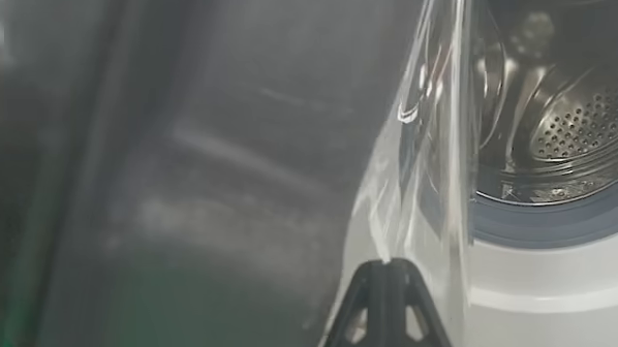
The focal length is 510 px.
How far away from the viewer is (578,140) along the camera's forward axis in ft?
1.583

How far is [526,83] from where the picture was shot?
477mm

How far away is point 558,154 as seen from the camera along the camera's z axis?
19.56 inches

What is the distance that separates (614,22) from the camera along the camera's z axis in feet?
1.348

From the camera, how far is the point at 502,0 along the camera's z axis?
0.440 m

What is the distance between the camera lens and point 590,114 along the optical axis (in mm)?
465

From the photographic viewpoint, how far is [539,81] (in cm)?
47.1

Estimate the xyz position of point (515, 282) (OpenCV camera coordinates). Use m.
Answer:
(0.230, 0.124, 0.546)

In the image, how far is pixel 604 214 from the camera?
47.8 centimetres

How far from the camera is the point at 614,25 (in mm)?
412
